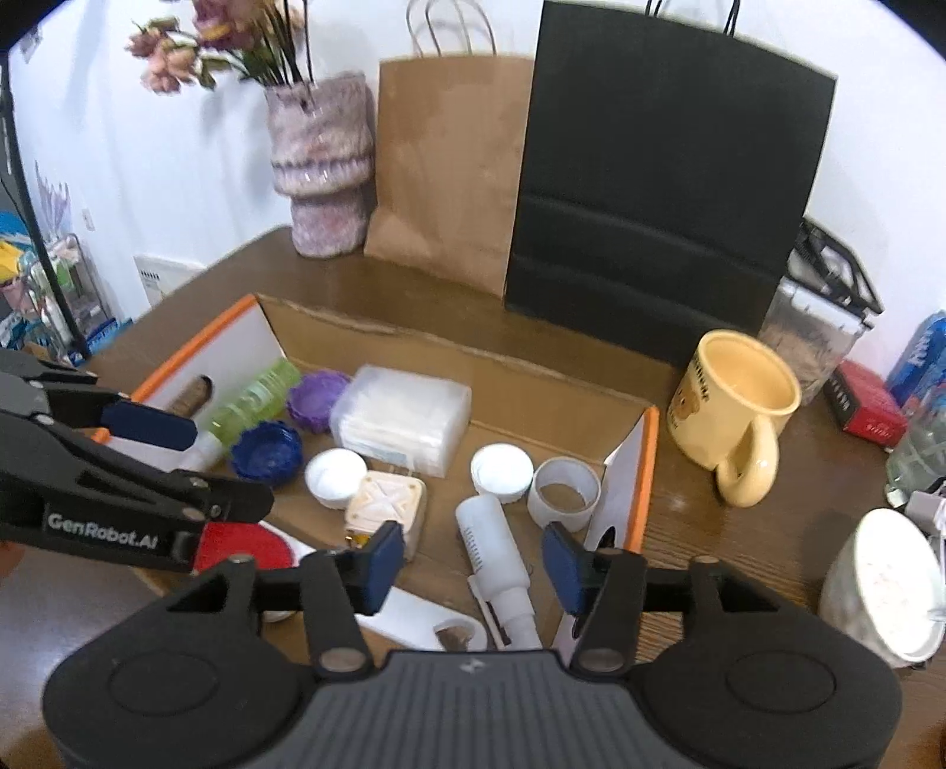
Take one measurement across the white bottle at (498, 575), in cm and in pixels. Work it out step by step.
Actual size ≈ 2.8 cm
Opposite edges: (477, 584), (524, 565)
Size in the image = √((524 − 477)² + (584 − 565)²) = 51 px
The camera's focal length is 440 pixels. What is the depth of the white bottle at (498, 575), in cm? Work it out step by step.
Depth = focal length × actual size / size in the image = 440 × 2.8 / 51 = 24.2 cm
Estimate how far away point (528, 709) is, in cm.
4.7
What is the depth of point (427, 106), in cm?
38.5
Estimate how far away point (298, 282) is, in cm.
48.6
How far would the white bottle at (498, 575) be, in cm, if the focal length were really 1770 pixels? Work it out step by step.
Depth = focal length × actual size / size in the image = 1770 × 2.8 / 51 = 97.2 cm
